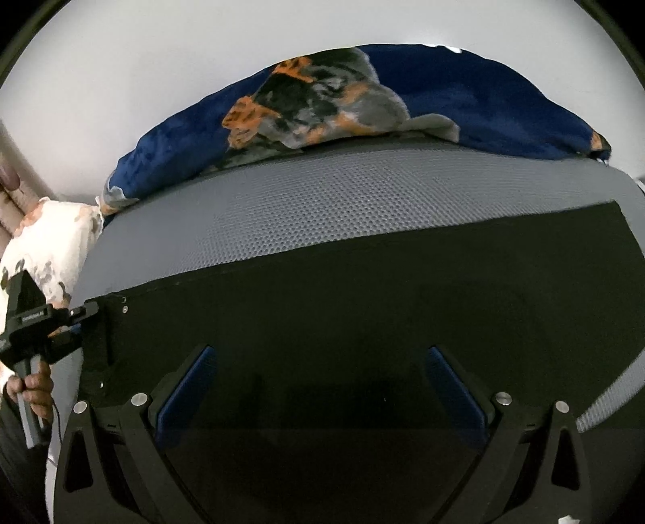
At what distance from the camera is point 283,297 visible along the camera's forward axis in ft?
0.617

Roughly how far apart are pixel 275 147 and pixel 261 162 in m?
0.037

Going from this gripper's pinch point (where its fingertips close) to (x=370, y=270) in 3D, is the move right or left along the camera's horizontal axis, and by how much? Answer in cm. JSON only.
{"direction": "right", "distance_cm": 3.6}

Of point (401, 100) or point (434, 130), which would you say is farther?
point (434, 130)

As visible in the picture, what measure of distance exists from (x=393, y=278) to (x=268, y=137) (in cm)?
22.6

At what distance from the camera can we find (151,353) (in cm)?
18.7

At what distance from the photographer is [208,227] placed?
0.863 feet

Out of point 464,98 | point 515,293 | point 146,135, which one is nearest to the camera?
point 515,293

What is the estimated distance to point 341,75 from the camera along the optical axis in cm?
20.8

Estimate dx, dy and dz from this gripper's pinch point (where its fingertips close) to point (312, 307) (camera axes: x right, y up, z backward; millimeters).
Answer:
(-8, 12, -50)

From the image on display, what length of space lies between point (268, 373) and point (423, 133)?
29.9cm

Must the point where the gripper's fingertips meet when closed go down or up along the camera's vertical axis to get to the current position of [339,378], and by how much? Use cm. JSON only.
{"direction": "down", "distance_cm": 3.1}

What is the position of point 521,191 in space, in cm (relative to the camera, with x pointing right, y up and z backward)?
(21.2, 8.7, -19.0)

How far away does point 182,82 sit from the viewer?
26.4cm

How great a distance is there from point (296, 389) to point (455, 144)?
310 millimetres

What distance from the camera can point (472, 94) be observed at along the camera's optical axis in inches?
7.21

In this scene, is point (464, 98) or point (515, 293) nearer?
point (515, 293)

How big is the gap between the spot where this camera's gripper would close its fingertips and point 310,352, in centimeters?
3.8

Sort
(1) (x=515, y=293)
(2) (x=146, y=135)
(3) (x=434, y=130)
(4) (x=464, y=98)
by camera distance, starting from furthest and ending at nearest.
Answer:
(2) (x=146, y=135) > (3) (x=434, y=130) > (4) (x=464, y=98) > (1) (x=515, y=293)

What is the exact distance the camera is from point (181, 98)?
0.289 m

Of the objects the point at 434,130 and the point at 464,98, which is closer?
the point at 464,98

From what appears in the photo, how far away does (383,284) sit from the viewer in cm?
17.5

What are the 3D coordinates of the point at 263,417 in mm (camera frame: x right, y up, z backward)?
(-39, -97, -144)

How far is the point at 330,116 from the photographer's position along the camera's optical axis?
23.7cm

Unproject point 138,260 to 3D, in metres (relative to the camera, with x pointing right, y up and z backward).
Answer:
(-0.253, 0.018, -0.275)

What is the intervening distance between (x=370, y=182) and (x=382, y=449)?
0.231m

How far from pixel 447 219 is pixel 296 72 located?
23.1 cm
